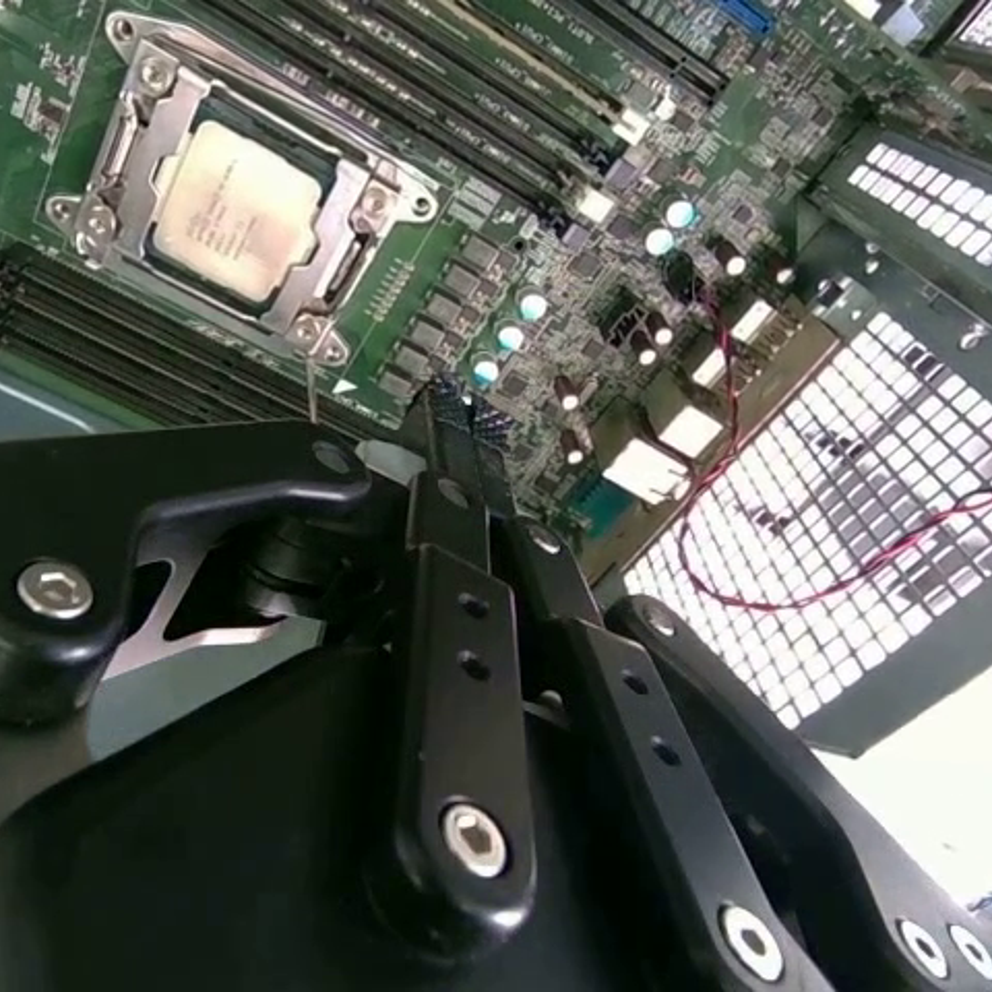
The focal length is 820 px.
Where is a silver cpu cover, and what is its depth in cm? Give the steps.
Position in the image: (203, 211)
Edges: (191, 301), (287, 81)
Size in the image = √((287 − 191)² + (301 − 81)²) = 240 px
Real size ≈ 7.0 cm
Depth = focal length × real size ÷ size in the image = 820 × 7.0 ÷ 240 = 23.9 cm
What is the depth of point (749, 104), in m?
0.226
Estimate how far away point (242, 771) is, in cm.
6.7
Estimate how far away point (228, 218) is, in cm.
24.0
